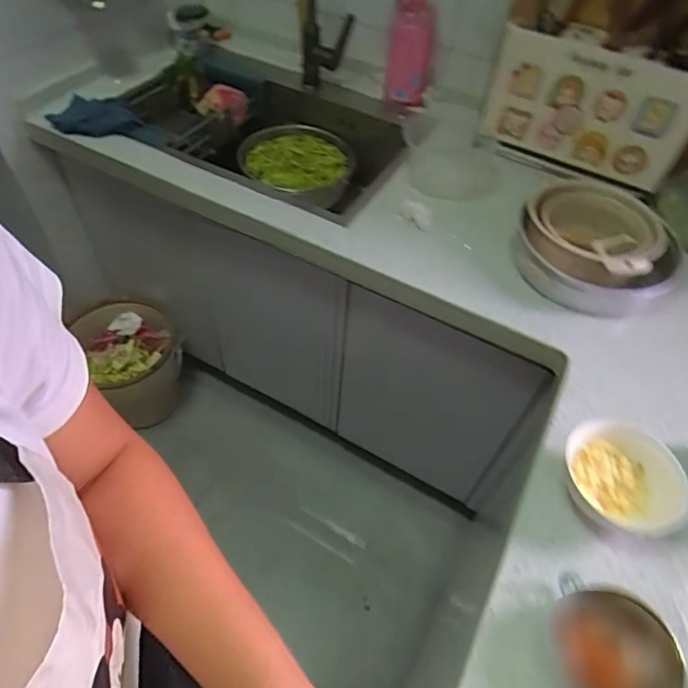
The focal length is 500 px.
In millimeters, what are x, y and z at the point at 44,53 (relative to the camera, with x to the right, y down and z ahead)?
(-559, -541, 938)

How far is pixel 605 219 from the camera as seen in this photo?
0.804 m

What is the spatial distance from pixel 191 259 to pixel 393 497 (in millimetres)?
839

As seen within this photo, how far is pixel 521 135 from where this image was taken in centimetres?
97.4

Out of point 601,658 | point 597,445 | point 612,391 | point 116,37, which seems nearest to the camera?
point 601,658

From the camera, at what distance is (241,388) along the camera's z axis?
1552 mm

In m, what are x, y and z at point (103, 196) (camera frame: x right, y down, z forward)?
(-0.525, -0.323, 1.100)

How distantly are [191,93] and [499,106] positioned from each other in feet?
2.284

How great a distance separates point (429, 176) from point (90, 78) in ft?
2.376

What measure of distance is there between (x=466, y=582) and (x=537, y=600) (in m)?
0.841

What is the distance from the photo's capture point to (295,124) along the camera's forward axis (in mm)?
1170

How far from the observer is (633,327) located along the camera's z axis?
768 mm

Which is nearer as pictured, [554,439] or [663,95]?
[554,439]

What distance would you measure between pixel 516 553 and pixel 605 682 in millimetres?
136

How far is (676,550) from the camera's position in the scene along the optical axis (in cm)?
55.6

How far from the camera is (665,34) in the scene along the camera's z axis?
0.778 m

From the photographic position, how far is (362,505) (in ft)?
4.779

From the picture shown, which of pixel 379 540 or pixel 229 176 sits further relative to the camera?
pixel 379 540

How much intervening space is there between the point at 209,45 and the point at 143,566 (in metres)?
1.285

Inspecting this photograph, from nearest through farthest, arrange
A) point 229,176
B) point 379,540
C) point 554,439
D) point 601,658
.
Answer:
1. point 601,658
2. point 554,439
3. point 229,176
4. point 379,540

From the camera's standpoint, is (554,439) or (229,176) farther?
(229,176)

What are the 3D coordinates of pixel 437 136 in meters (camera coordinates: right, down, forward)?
(0.201, -0.444, 1.078)

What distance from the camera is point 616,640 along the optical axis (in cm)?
46.9
